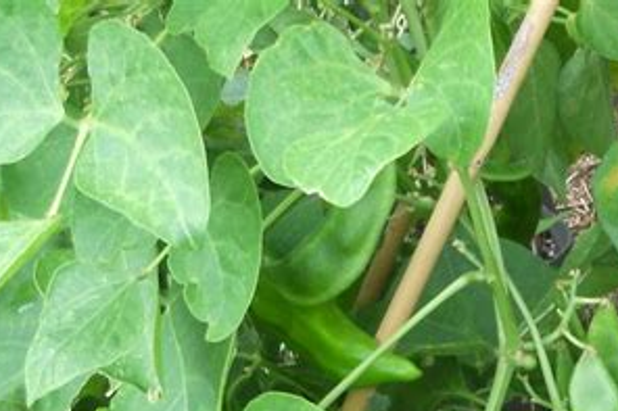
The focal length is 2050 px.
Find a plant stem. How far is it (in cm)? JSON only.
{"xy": [399, 334], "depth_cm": 74.7}
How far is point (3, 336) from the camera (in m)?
0.743
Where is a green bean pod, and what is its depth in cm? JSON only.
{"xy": [328, 339], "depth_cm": 77.2}
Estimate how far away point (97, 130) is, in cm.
65.1
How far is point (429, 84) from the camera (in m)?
0.656
